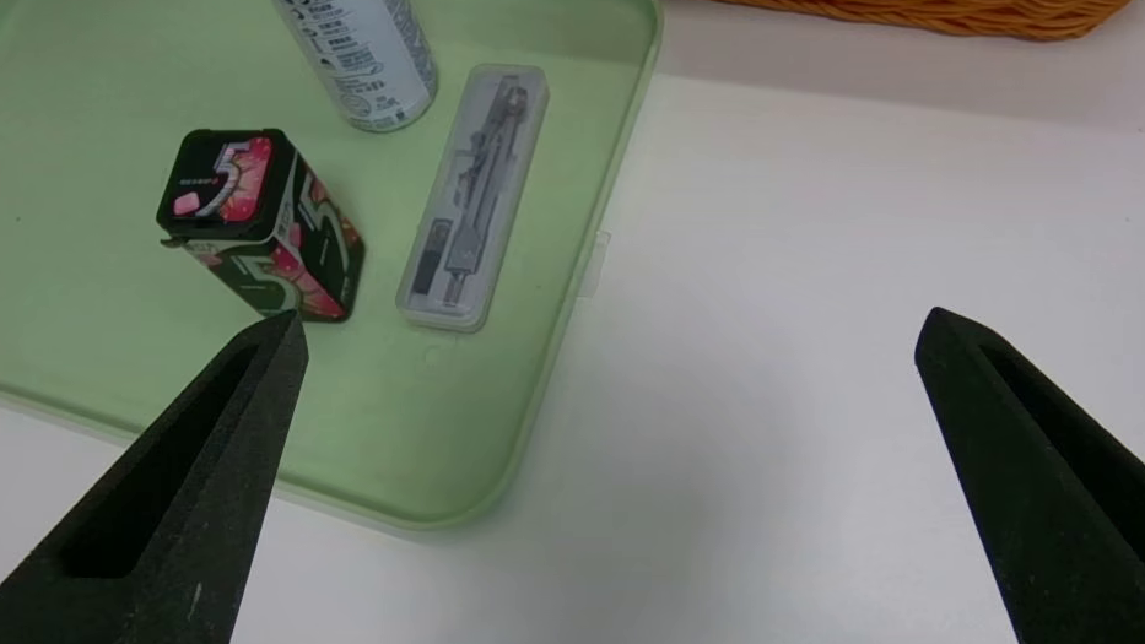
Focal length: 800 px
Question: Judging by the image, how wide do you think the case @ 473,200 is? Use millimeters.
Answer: 37

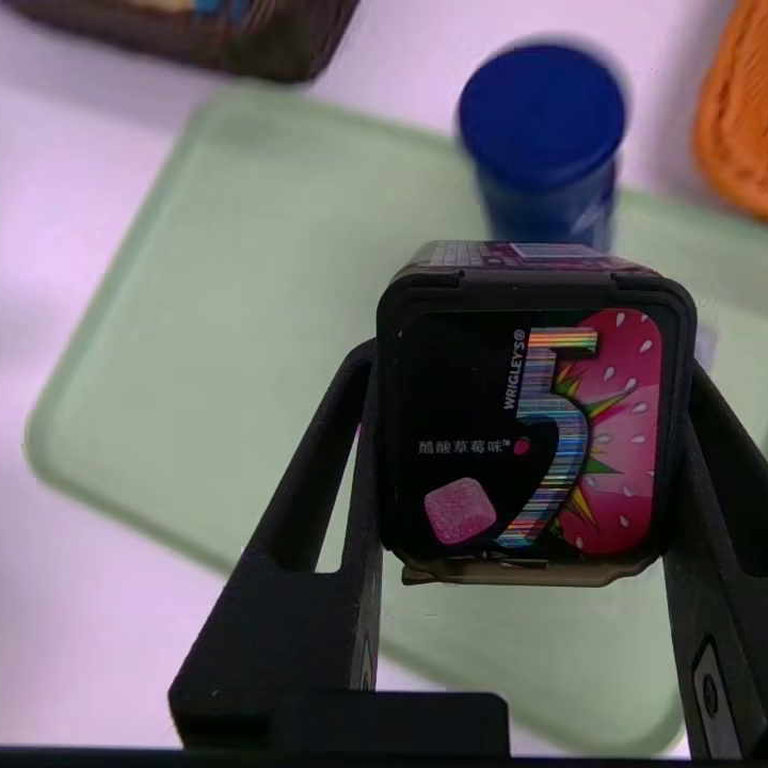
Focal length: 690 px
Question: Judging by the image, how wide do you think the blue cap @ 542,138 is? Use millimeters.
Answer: 46

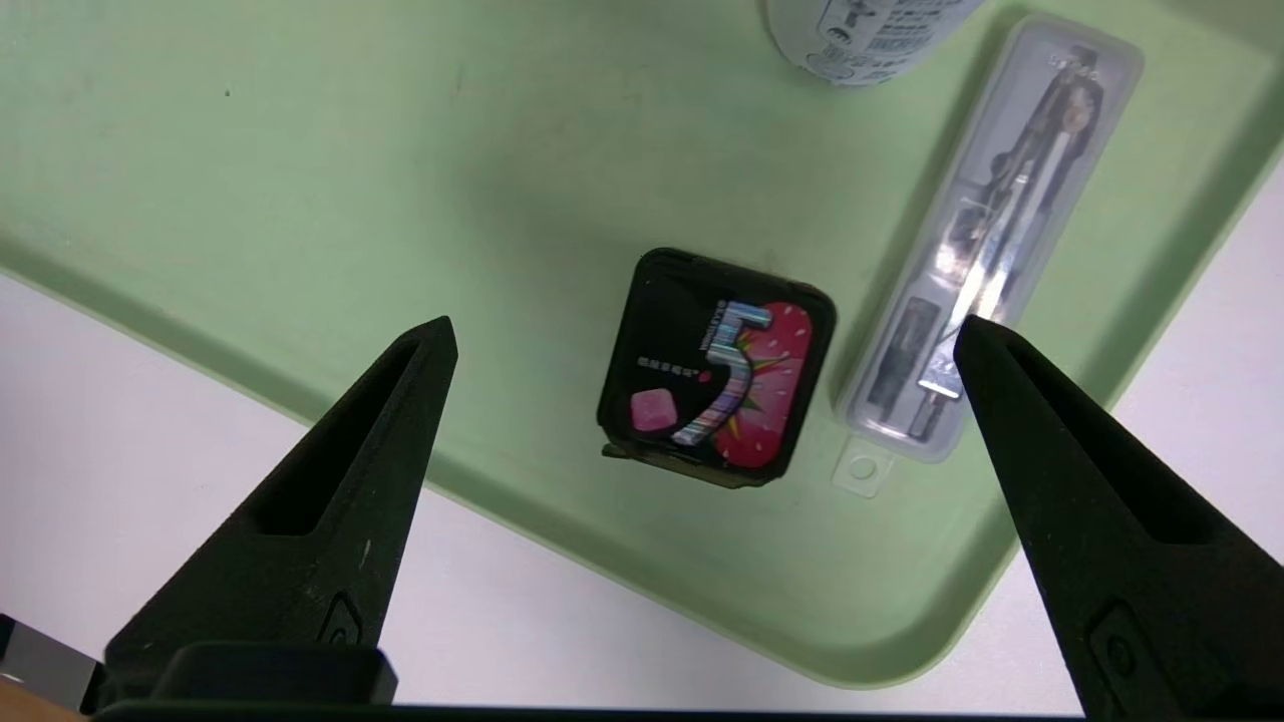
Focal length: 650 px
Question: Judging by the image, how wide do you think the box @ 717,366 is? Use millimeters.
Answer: 41

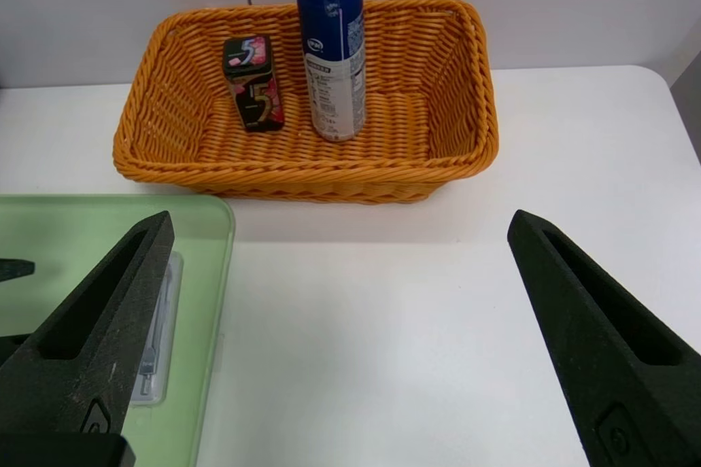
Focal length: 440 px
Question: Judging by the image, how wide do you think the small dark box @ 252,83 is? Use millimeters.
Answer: 40

